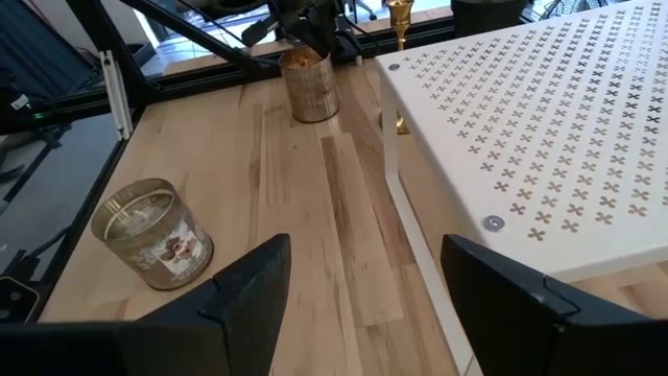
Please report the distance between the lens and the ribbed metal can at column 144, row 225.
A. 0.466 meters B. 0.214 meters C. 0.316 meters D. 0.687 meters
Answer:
C
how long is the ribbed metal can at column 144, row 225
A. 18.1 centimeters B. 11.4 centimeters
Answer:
B
